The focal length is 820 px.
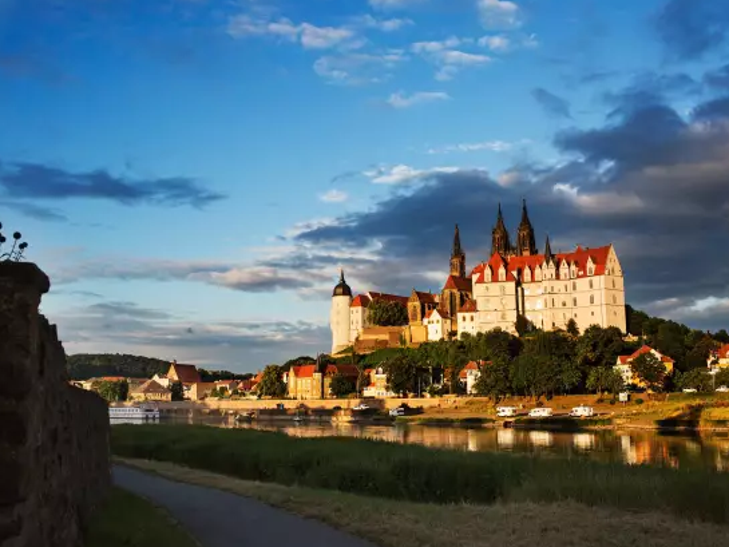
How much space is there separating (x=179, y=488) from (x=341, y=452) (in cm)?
580

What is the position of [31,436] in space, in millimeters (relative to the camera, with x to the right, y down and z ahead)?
(-2980, 1460, 7372)

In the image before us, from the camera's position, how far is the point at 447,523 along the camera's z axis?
47.6 feet

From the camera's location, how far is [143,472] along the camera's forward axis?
2748 cm

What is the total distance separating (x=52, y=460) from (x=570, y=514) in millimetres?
9348

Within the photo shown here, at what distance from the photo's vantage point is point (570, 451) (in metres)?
45.3

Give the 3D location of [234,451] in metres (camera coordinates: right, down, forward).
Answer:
(-4.74, 6.50, 30.01)

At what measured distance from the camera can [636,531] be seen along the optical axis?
42.6 ft

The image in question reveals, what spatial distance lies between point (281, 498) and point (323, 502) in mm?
1523

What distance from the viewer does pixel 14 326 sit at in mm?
7113

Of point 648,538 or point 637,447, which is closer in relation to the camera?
point 648,538

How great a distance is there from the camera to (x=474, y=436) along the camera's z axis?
70.0 metres

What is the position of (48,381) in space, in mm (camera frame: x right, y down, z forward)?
(-3346, 1148, 8731)

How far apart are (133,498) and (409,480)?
7347 mm

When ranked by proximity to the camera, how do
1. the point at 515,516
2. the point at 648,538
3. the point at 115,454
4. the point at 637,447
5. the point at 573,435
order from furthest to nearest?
the point at 573,435, the point at 637,447, the point at 115,454, the point at 515,516, the point at 648,538

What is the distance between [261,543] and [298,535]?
2.85ft

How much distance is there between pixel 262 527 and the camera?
50.8ft

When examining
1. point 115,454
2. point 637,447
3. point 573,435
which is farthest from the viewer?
point 573,435

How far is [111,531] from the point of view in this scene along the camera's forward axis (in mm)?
12916

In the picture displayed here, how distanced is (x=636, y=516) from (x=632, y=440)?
4950cm

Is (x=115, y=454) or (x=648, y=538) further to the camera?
(x=115, y=454)

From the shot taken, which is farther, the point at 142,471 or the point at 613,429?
the point at 613,429

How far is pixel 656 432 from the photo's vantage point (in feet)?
233
